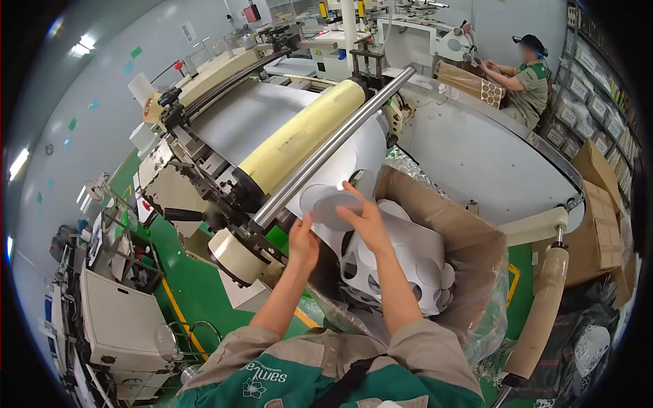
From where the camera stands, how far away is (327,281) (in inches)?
30.87

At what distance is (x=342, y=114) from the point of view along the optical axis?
1.461ft

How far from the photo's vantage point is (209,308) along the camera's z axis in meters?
1.97

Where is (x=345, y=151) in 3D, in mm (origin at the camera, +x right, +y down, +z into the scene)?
(41, -125, 475)

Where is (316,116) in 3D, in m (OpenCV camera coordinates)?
(-0.025, -0.191, 0.424)

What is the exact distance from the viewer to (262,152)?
39.0cm

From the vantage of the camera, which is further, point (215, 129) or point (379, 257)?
point (215, 129)

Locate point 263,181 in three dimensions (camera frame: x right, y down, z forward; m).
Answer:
(-0.127, -0.048, 0.398)

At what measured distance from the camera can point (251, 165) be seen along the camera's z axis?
388 millimetres

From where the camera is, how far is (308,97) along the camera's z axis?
0.64 meters

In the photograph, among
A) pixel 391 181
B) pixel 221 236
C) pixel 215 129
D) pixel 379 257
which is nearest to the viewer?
pixel 379 257

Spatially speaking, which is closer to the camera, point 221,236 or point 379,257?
point 379,257

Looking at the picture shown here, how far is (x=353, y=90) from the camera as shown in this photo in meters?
0.47

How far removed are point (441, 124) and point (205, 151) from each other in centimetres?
81.4

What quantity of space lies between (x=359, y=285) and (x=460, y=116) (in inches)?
24.08

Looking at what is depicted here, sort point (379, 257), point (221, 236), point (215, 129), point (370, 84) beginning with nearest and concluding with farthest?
1. point (379, 257)
2. point (221, 236)
3. point (370, 84)
4. point (215, 129)

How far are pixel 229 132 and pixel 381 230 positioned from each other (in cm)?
50.2

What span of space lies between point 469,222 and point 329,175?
0.54m

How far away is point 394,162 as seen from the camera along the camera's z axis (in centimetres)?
144.2

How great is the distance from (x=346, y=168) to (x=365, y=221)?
157mm

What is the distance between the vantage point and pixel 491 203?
680mm

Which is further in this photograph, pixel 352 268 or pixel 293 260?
pixel 352 268

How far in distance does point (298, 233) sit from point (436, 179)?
2.168ft
